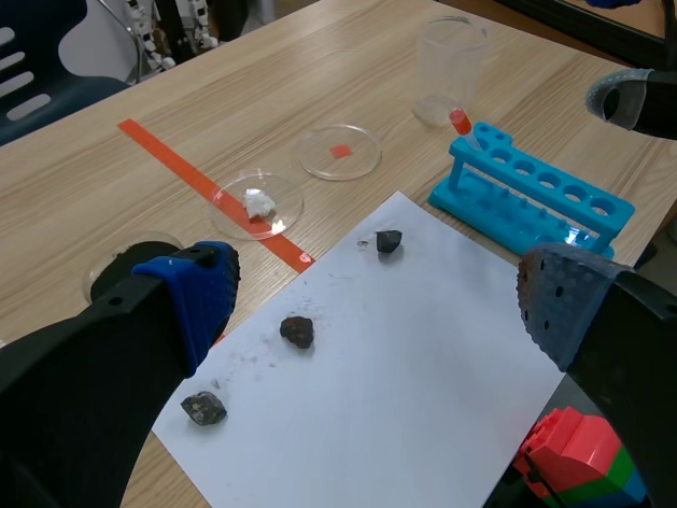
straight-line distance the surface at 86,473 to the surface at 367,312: 0.284 m
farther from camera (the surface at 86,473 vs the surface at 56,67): the surface at 56,67
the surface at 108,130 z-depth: 0.502 m
